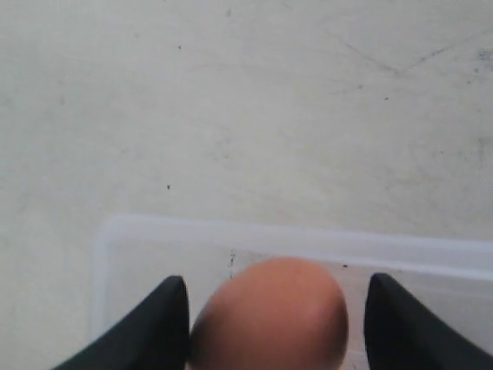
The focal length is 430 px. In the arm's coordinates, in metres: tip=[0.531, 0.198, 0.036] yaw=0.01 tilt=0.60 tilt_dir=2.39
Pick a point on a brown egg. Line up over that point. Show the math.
Brown egg: at (269, 336)
Where the gripper would land: (275, 304)
Error right in the picture: about 0.005 m
Error up in the picture: about -0.004 m
Picture right, in the arm's axes = (cos(yaw), sin(yaw)) = (cos(0.01), sin(0.01)) = (1.000, 0.010)
Picture up, in the arm's axes = (-sin(yaw), cos(yaw)) = (-0.010, 1.000)
Move = error right * picture right + error up * picture up = 0.005 * (1.000, 0.010) + (-0.004) * (-0.010, 1.000) = (0.005, -0.004) m
Goal = tip + move = (0.531, 0.198) + (0.005, -0.004) = (0.536, 0.194) m
Distance to move = sqrt(0.005^2 + (-0.004)^2) = 0.006 m
Lined up already (within 0.02 m)? 0.006 < 0.02, so yes
